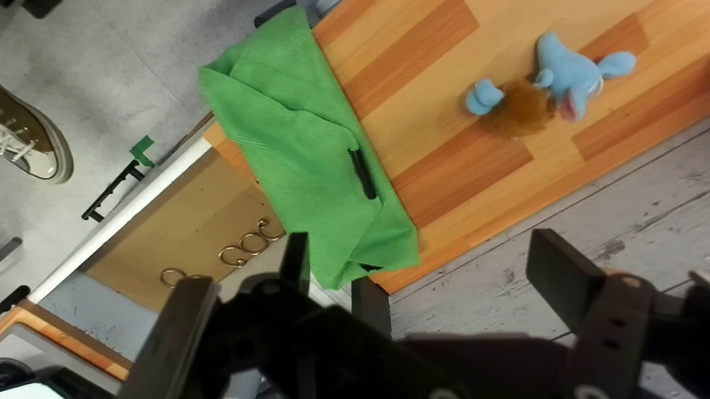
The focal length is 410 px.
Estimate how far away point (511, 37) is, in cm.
28.9
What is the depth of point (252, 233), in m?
0.50
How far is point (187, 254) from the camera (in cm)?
53.1
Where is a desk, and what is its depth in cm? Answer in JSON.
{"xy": [413, 50], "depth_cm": 29.7}
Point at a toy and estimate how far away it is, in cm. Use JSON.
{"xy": [518, 110], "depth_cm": 29.3}
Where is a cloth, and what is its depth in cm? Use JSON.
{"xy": [311, 128], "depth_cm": 32.1}
